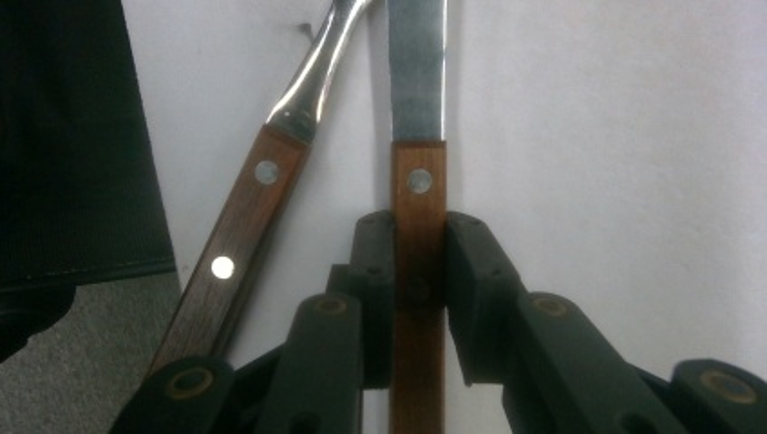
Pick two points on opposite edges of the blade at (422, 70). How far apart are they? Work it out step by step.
Real span ~ 1.1 cm
Opposite edges: (391, 70), (444, 70)
Apparent span = 444 - 391 = 53 px
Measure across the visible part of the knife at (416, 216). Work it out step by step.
Real span ~ 1.1 cm
Opposite edges: (395, 216), (445, 216)
Apparent span = 445 - 395 = 50 px
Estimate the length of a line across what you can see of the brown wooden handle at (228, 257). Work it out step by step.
Real span ~ 1.5 cm
Opposite edges: (204, 246), (257, 270)
Apparent span = sqrt((257 - 204)**2 + (270 - 246)**2) = 58 px
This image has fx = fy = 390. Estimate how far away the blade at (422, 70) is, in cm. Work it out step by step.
Depth = focal length * real span / apparent span = 390 * 1.1 / 53 = 8.1 cm
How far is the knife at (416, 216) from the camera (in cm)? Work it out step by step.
Depth = focal length * real span / apparent span = 390 * 1.1 / 50 = 8.6 cm
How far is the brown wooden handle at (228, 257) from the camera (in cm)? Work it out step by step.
Depth = focal length * real span / apparent span = 390 * 1.5 / 58 = 10.1 cm
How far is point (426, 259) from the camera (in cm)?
8.6
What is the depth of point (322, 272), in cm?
11.3
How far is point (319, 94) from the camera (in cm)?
10.5
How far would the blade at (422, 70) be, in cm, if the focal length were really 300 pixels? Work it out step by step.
Depth = focal length * real span / apparent span = 300 * 1.1 / 53 = 6.2 cm
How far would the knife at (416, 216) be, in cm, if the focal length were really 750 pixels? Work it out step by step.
Depth = focal length * real span / apparent span = 750 * 1.1 / 50 = 16.5 cm
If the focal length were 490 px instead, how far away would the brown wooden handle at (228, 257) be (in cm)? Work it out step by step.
Depth = focal length * real span / apparent span = 490 * 1.5 / 58 = 12.7 cm
